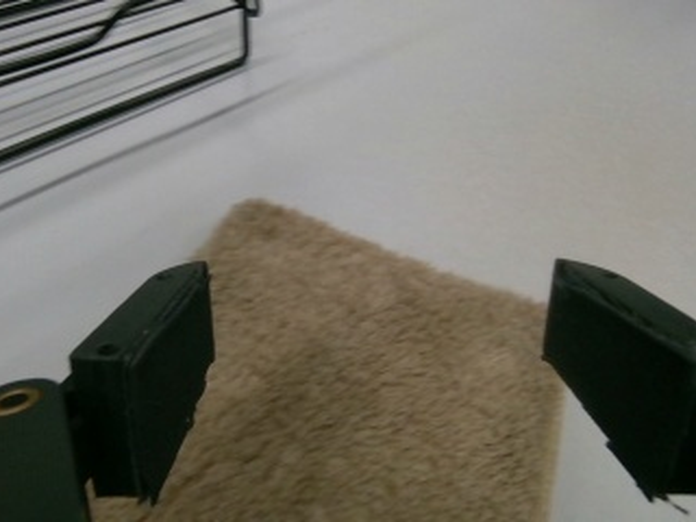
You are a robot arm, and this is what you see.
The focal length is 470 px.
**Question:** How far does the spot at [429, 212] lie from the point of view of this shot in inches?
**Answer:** 8.0 inches

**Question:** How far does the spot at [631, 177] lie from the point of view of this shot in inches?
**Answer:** 9.0 inches

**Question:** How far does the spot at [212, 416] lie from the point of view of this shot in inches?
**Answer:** 5.3 inches

